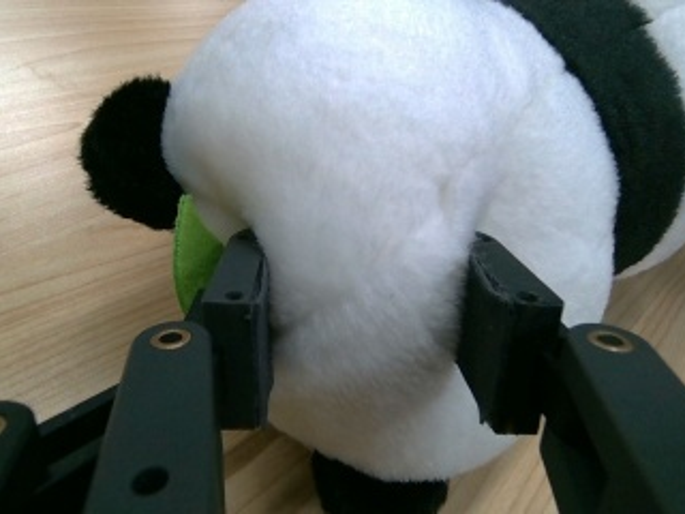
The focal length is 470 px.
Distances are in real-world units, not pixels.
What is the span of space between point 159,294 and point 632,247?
0.146 metres

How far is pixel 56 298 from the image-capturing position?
0.144 meters

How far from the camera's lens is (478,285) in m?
0.082

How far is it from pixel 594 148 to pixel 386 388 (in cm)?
6.7

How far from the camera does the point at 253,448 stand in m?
0.136

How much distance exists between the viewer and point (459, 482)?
0.151 m

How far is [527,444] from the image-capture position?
0.556ft

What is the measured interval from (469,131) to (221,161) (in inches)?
1.81

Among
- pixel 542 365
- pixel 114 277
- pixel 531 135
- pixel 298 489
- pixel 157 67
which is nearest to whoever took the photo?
pixel 542 365

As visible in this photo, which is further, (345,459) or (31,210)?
(31,210)

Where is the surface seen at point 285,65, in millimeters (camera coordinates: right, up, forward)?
(-10, 34, 82)

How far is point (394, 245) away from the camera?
0.275 feet

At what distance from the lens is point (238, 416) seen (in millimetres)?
78

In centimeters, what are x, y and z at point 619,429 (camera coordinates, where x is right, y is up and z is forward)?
(3.1, -2.0, 5.4)

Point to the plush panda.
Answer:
(394, 161)

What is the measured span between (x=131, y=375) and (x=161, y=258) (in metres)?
0.114

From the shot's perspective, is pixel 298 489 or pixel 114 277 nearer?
pixel 298 489

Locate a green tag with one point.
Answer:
(195, 251)

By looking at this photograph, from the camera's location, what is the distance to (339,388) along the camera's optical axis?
9.1 cm
